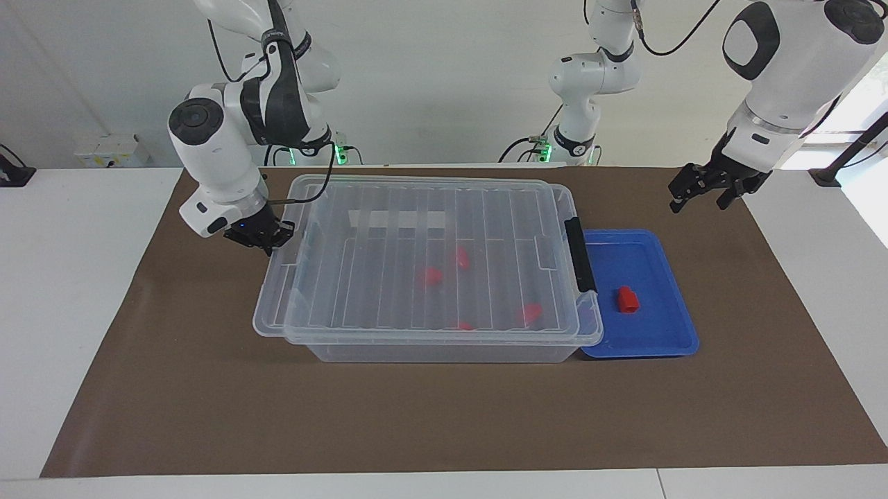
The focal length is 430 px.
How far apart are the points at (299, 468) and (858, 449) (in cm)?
107.1
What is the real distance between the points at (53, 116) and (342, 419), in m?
1.892
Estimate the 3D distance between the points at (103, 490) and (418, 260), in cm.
69.3
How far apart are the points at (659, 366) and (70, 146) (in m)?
2.411
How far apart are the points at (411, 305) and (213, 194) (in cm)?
37.0
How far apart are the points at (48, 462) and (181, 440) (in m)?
0.232
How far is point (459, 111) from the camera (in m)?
1.843
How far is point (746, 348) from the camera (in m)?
0.940
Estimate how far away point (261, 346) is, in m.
0.919
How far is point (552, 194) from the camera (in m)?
0.955
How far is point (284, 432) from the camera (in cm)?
82.0
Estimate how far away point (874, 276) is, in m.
1.066
